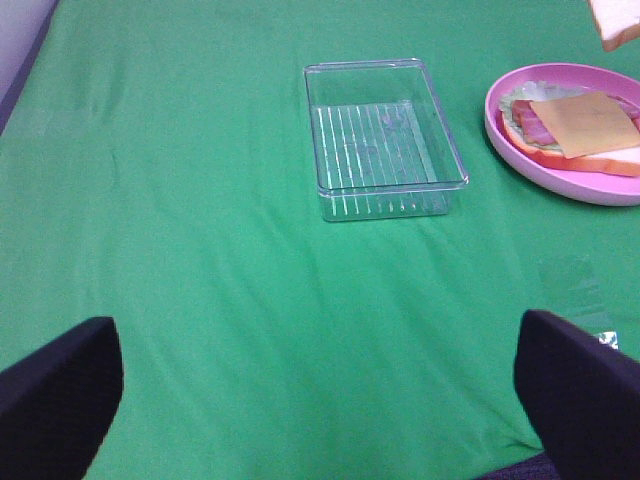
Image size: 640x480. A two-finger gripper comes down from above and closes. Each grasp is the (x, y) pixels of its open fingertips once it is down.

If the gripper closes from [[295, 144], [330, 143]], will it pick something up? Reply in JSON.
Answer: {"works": true}

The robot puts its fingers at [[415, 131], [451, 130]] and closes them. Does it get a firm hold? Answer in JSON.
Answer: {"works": true}

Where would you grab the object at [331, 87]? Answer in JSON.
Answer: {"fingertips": [[411, 133], [455, 129]]}

